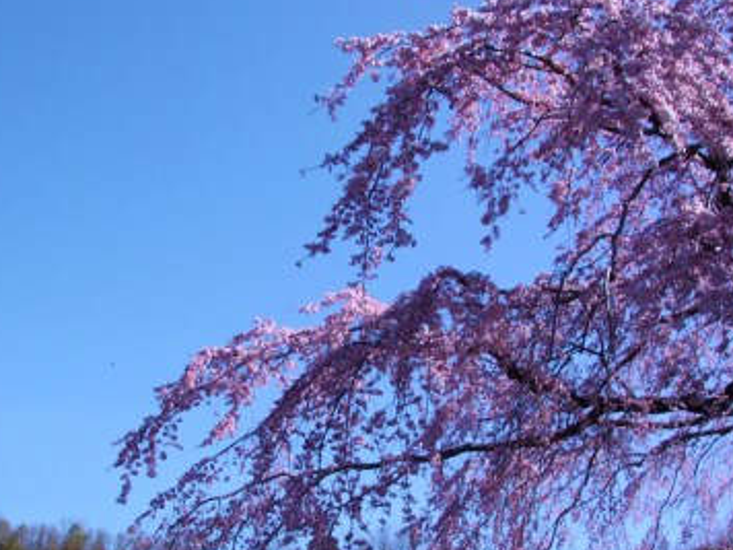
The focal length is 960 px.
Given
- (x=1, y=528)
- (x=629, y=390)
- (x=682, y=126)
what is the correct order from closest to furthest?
(x=682, y=126)
(x=629, y=390)
(x=1, y=528)

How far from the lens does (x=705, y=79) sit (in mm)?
4316

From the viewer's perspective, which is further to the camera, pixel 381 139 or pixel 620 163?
pixel 620 163

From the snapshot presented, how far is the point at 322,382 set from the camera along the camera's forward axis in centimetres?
475

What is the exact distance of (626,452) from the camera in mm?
4714

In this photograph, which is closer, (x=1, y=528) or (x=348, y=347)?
(x=348, y=347)

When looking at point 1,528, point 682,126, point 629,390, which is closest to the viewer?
point 682,126

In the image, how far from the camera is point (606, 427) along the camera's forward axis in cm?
438

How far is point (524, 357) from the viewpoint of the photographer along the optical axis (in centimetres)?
436

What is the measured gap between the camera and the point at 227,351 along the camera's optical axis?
19.0ft

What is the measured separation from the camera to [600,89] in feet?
13.2

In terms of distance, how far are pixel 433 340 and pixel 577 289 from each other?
728 millimetres

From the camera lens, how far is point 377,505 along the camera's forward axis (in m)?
4.49

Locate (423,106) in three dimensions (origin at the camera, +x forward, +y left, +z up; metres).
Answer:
(4.49, -0.26, 0.78)

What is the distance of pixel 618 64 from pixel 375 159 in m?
1.12

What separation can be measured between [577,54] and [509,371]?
1.43 metres

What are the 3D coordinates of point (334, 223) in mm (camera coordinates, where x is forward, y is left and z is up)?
(4356, 146, 232)

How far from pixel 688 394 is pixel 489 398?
0.95 metres

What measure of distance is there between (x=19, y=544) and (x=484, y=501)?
101 ft

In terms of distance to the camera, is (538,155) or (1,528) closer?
(538,155)

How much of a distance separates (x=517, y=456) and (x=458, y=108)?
203 cm

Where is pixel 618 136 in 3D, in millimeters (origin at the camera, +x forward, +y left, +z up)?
(4571, -1182, 645)

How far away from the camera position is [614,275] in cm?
439
